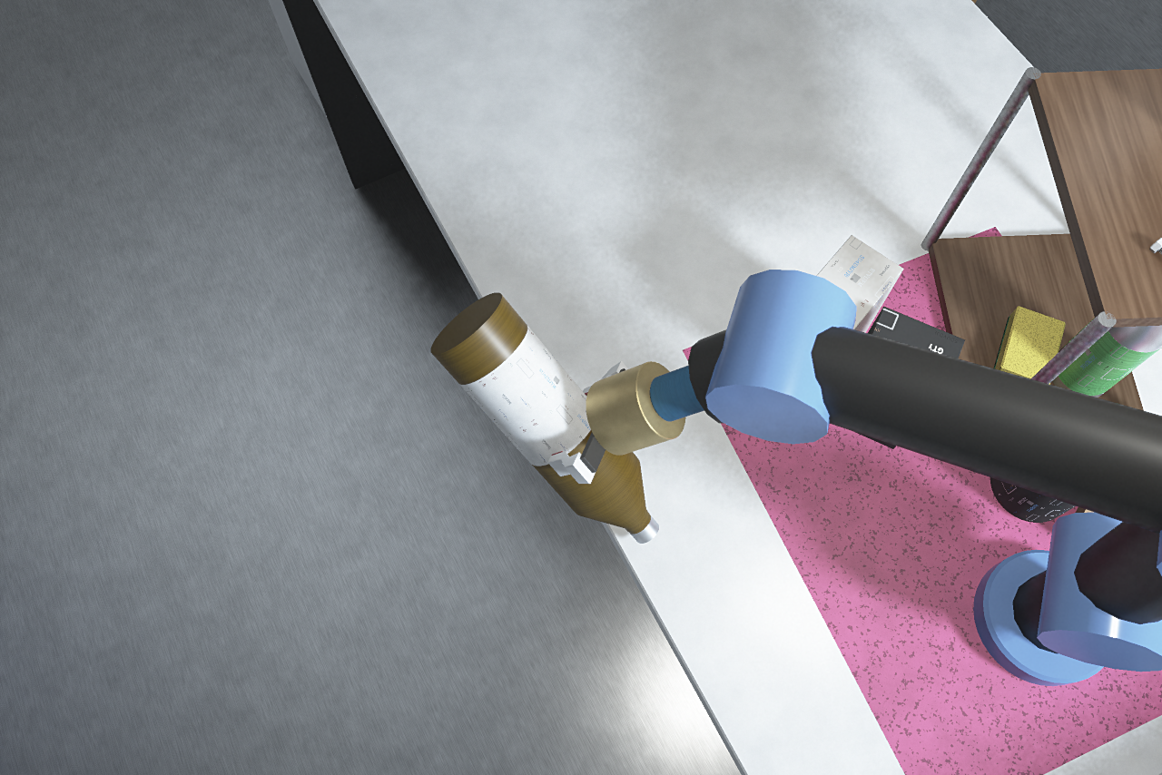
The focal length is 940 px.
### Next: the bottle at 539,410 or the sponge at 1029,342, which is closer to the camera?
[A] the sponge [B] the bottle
B

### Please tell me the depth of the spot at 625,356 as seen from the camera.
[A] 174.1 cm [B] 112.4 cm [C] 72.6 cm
B

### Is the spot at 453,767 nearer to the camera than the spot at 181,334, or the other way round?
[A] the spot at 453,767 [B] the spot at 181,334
A

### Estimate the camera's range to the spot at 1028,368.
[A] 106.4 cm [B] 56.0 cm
A

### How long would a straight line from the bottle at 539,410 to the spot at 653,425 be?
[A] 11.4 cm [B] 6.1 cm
A

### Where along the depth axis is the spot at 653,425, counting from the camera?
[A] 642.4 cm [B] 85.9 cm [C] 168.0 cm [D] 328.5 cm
B

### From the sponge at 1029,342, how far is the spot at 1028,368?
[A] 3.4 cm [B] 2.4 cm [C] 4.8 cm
A

